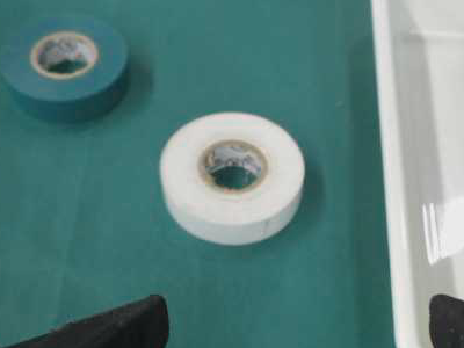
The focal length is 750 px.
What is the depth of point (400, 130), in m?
0.396
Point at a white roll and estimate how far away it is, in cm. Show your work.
Pixel: (219, 214)
Endpoints: (161, 178), (303, 178)
Size in pixels = 303 - 161 = 142 px
Actual size ≈ 7.3 cm
Depth = focal length · actual size / size in pixels = 750 · 7.3 / 142 = 38.6 cm
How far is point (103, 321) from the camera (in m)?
0.130
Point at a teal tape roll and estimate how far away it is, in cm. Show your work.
Pixel: (63, 65)
Endpoints: (1, 69), (125, 69)
Size in pixels = 125 - 1 = 124 px
Actual size ≈ 6.7 cm
Depth = focal length · actual size / size in pixels = 750 · 6.7 / 124 = 40.5 cm
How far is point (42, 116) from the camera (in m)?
0.419
